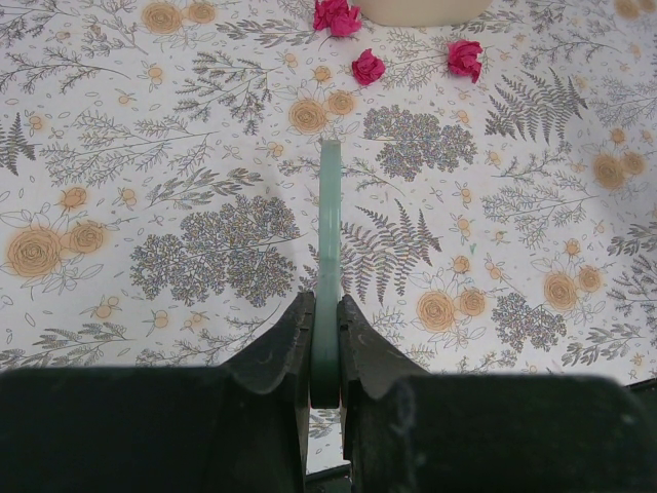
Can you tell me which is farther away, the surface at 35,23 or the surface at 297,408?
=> the surface at 35,23
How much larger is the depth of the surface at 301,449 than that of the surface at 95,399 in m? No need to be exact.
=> 0.06 m
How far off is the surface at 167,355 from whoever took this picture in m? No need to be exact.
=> 0.34 m
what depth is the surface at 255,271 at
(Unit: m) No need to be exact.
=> 0.37 m
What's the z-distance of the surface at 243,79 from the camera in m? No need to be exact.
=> 0.41 m
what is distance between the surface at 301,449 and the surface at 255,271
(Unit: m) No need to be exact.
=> 0.28 m
